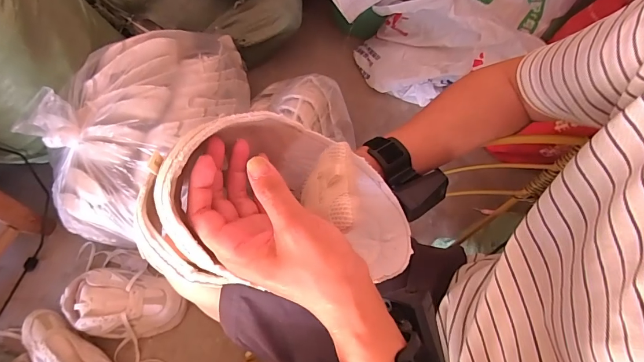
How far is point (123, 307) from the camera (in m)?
0.717
